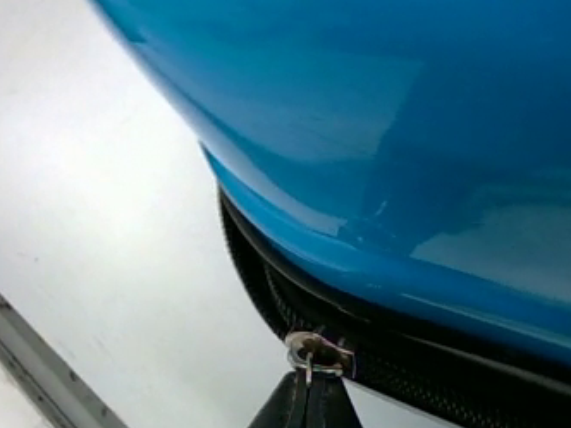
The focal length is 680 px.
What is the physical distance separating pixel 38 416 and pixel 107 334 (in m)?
0.051

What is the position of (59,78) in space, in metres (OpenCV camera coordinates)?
(-0.131, -0.078, 0.418)

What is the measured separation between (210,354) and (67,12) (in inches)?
9.85

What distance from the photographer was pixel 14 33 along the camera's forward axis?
0.453 metres

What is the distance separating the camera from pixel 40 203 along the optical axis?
0.383 metres

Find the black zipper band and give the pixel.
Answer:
(539, 411)

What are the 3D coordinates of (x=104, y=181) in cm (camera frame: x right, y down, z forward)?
(-9.5, -1.6, 36.9)

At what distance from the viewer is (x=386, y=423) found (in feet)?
0.834

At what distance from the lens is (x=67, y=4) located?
44.2 cm

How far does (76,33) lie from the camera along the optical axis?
1.403 feet

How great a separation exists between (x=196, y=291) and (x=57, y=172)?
0.406 ft

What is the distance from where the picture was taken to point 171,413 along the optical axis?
29.6cm

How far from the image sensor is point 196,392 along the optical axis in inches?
11.60

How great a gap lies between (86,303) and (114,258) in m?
0.026

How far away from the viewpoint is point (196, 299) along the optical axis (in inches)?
12.37
